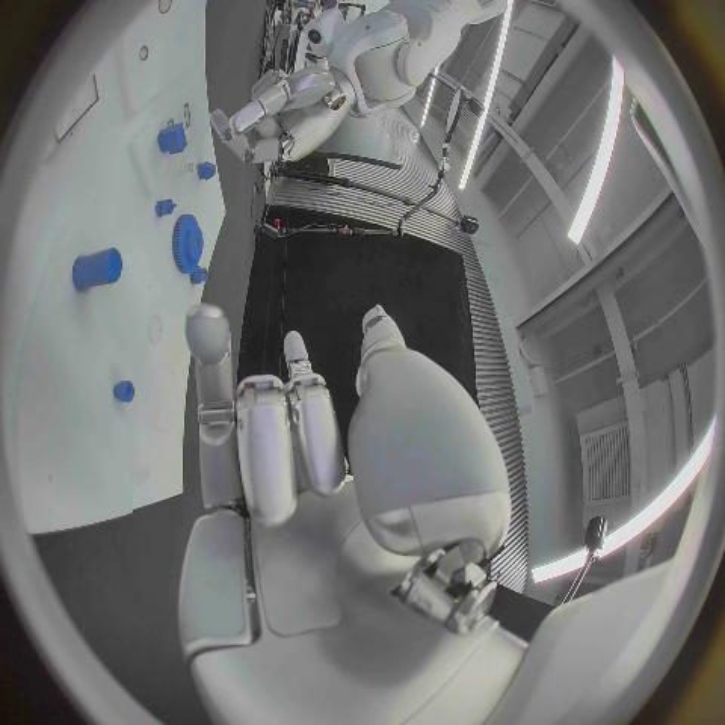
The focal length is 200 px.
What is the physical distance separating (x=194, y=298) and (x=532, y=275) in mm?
3114

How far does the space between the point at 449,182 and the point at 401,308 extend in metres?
2.080

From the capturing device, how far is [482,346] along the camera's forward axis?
1.319 metres

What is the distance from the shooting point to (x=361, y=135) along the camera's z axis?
1.807 ft

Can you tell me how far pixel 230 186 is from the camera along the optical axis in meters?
0.309

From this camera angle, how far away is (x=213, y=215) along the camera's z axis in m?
0.259

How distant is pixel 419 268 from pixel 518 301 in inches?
59.68

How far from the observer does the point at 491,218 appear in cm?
209.9

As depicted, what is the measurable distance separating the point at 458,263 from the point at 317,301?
1061mm

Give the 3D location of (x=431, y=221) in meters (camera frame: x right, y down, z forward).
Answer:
(0.625, -0.931, 1.445)

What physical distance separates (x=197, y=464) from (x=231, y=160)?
455 mm

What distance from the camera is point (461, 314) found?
120.8 centimetres

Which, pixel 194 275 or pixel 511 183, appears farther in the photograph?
pixel 511 183

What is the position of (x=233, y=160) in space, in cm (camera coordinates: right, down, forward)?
(-24.8, -33.1, 29.2)

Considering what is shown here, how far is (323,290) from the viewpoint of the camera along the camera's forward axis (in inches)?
36.34

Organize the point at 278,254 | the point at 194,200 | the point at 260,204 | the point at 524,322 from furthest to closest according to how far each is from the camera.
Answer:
the point at 524,322 > the point at 278,254 > the point at 260,204 > the point at 194,200

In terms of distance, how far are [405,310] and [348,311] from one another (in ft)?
1.059

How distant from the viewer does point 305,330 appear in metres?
0.861

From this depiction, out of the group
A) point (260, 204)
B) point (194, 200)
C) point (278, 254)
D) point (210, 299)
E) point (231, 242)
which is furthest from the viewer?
point (278, 254)

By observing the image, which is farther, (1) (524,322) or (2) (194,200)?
(1) (524,322)

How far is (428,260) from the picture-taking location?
119.0cm

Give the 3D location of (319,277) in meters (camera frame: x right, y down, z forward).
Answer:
(-0.170, -0.328, 0.928)

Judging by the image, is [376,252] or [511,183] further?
[511,183]
